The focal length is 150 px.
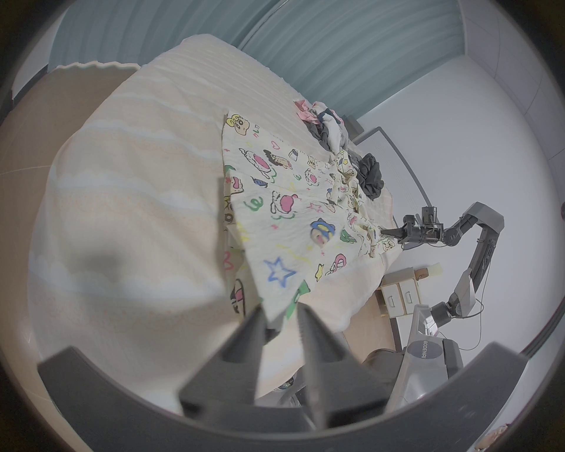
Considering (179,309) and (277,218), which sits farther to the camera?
(277,218)

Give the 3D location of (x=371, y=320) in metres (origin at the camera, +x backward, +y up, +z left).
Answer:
(-1.173, -0.893, -0.849)

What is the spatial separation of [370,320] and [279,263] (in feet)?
5.192

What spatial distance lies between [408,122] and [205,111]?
2246 millimetres

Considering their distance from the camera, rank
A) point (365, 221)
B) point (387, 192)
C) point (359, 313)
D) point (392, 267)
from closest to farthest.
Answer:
point (365, 221) < point (359, 313) < point (387, 192) < point (392, 267)

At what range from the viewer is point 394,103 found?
1348mm

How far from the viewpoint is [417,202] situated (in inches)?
50.92

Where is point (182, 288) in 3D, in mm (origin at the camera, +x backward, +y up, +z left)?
(-92, -45, 70)

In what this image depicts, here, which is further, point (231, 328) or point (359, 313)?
point (359, 313)

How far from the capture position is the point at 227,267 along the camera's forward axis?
0.121 metres

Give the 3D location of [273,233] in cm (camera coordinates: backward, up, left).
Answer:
(-11.7, -0.6, 0.7)

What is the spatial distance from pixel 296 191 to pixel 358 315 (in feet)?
4.183

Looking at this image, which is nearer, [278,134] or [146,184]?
[146,184]

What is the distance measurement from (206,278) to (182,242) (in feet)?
0.110

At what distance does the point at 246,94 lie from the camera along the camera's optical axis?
32.3 cm

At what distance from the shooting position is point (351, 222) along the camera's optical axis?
0.332 m

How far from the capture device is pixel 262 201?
137 millimetres

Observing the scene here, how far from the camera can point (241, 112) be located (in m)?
0.261

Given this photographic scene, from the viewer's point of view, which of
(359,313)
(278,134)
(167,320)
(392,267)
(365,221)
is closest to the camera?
(167,320)

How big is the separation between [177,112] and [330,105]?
199.4 cm

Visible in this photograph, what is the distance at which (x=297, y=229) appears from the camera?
0.446 ft

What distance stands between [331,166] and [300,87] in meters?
1.412

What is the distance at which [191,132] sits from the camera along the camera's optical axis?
158 millimetres
